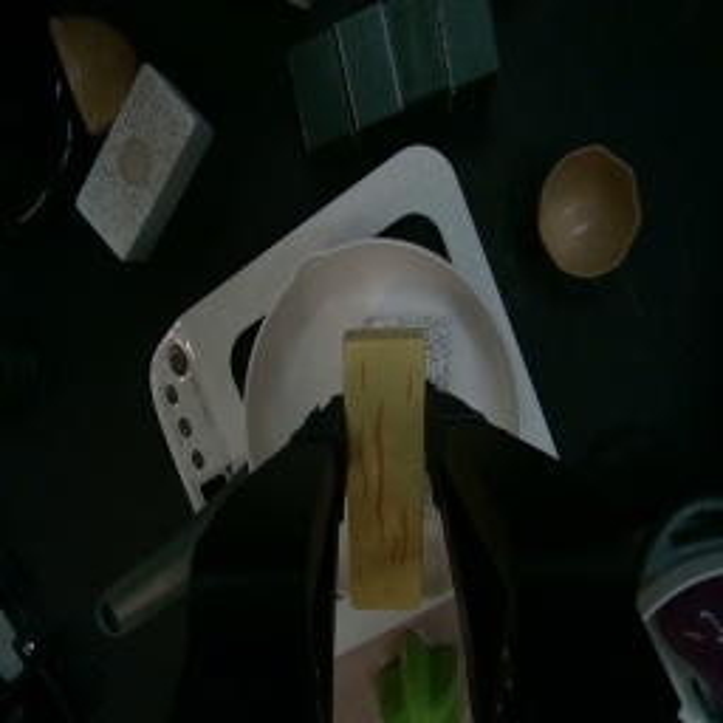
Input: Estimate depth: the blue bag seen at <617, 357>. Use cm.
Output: I can't find the blue bag in this picture.
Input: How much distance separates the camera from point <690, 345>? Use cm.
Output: I'd say 22.0 cm.
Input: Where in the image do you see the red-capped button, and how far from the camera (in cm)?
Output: This image doesn't seem to have a red-capped button in it.
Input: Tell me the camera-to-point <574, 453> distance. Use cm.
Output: Roughly 23.1 cm from the viewpoint.
